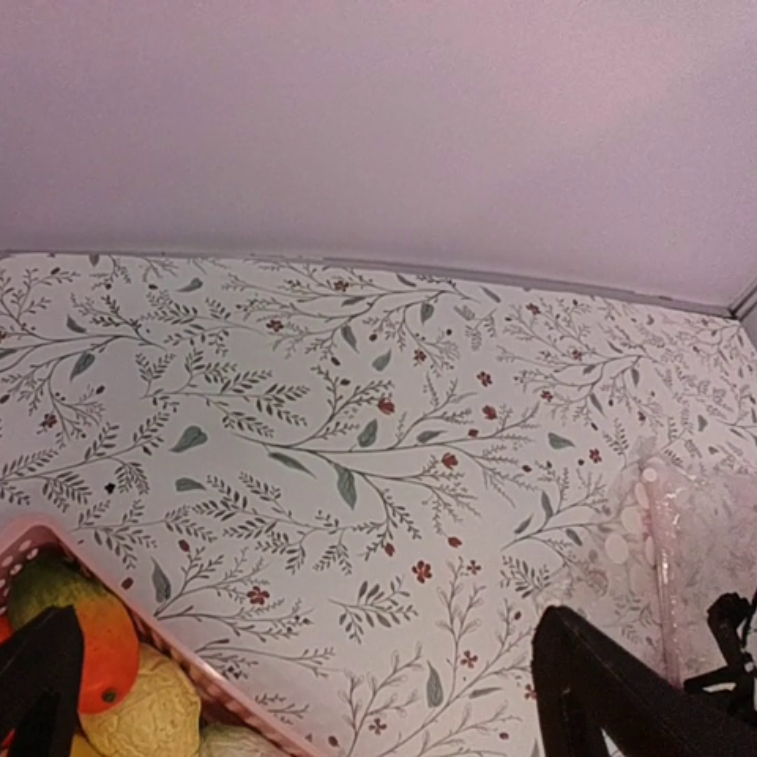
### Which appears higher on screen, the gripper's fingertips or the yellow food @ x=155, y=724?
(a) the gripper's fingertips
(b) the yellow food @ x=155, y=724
(a) the gripper's fingertips

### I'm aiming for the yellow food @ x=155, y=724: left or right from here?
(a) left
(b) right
(a) left

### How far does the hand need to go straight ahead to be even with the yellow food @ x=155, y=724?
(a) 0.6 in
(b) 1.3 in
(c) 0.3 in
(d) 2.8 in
(d) 2.8 in

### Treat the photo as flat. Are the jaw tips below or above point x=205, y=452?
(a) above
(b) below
(b) below

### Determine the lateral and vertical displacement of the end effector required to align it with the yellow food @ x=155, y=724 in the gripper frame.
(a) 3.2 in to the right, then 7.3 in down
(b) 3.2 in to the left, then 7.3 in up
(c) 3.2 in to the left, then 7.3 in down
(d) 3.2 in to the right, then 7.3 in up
(c) 3.2 in to the left, then 7.3 in down

